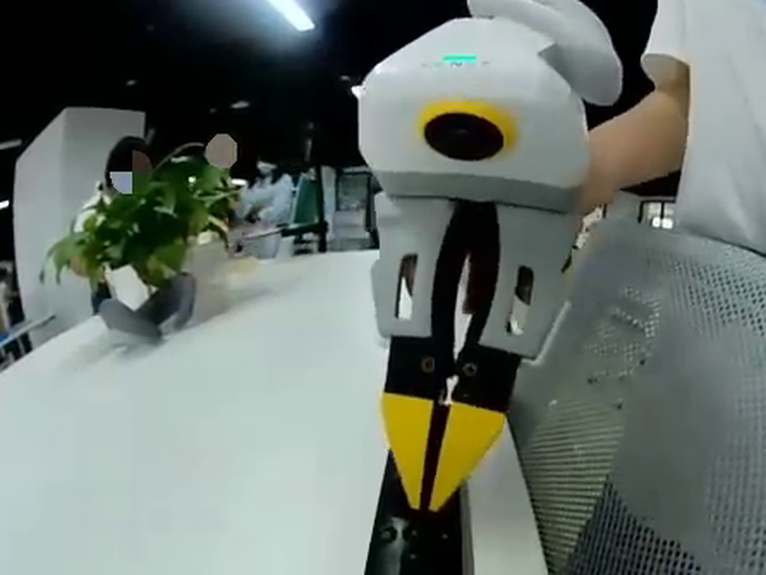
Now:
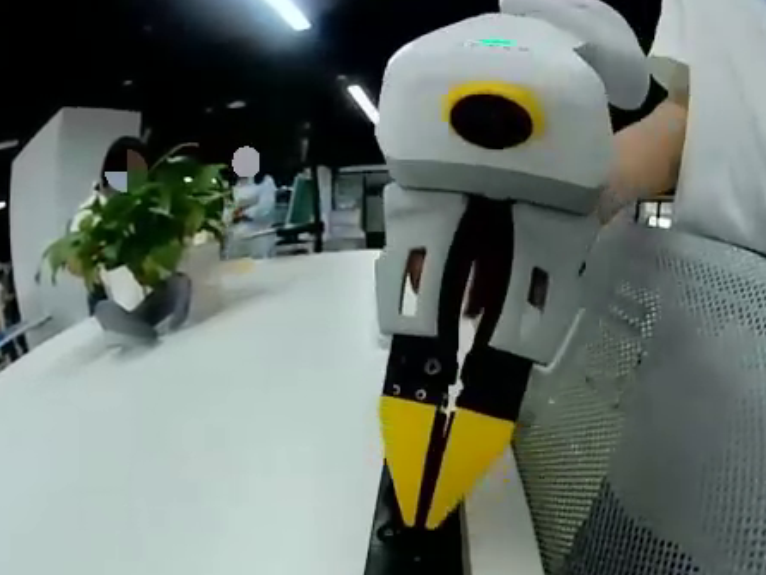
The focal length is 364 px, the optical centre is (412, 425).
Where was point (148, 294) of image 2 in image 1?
[153, 293]
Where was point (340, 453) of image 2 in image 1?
[345, 453]
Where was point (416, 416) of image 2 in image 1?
[415, 410]
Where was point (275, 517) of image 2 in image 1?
[280, 515]
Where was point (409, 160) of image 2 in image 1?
moved
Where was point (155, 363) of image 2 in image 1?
[160, 361]
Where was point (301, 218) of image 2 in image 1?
[305, 218]
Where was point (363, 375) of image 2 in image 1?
[365, 373]
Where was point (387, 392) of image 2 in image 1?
[388, 389]
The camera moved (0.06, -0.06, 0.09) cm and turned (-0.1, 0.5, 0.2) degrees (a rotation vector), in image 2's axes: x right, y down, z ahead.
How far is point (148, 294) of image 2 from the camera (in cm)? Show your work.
In image 1: (153, 293)
Lens distortion: too large to triangulate
Depth by eye ≈ 45.4 cm
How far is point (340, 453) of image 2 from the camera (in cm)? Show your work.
In image 1: (345, 453)
Lens distortion: small
Without the rotation = (345, 453) rotated by (0.1, -0.5, -0.2) degrees = (342, 453)
Disparity in x = 342 - 340 = 2 px, too small to triangulate
Depth by eye ≈ 21.2 cm
